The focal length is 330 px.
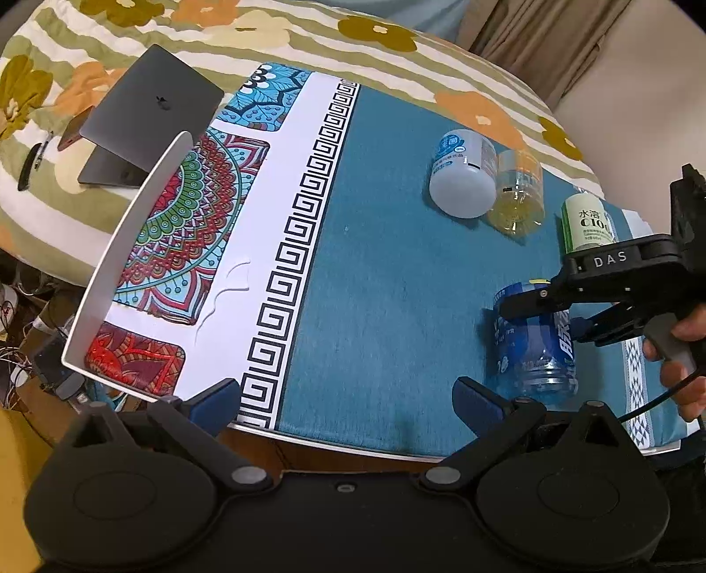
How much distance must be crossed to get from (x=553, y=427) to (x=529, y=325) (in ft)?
0.457

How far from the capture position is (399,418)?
210 mm

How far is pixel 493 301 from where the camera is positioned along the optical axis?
0.268m

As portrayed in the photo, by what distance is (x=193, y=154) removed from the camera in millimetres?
231

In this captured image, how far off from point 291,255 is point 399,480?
0.195m

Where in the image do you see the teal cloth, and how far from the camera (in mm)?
(388, 273), 250 mm

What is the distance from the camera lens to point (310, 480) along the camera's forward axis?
2.39 inches

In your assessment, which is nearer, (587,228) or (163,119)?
(587,228)

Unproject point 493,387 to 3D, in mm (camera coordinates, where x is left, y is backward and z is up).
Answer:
(-116, -238, -65)

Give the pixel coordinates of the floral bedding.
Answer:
(66, 75)

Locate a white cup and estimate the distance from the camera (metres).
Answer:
(463, 176), 0.246 metres

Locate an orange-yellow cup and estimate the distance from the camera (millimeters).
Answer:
(519, 194), 259 millimeters

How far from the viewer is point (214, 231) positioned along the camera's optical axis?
0.737 feet

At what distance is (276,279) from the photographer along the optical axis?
0.224m

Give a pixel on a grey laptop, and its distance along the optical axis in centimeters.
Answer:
[150, 115], 40.2 centimeters

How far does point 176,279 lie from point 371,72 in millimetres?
775

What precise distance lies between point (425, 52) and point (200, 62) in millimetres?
674

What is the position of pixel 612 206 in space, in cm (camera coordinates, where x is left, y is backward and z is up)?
(-49.3, -44.3, 18.6)

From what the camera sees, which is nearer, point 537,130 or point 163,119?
point 163,119

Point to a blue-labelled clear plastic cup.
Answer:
(536, 344)

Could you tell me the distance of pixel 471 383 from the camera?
0.128 meters

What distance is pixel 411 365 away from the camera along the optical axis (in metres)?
0.227
